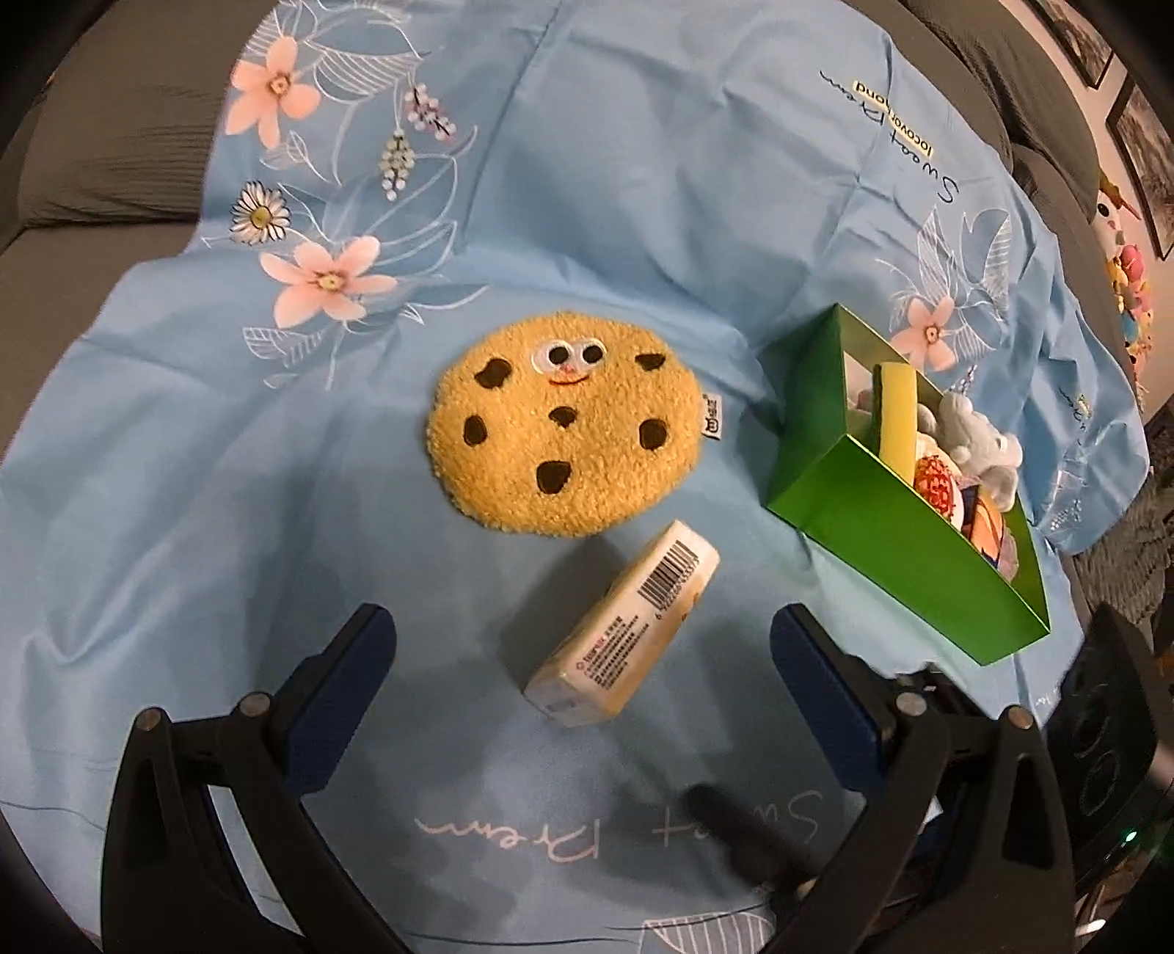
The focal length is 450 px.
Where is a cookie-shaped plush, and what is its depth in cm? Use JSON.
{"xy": [569, 422], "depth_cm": 19.1}
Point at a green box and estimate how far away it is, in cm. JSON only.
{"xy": [833, 488], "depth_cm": 21.8}
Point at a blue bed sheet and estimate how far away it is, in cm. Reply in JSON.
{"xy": [218, 475], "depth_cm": 14.8}
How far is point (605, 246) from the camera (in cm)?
30.6
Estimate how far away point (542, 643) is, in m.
0.166
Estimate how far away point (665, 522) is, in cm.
22.1
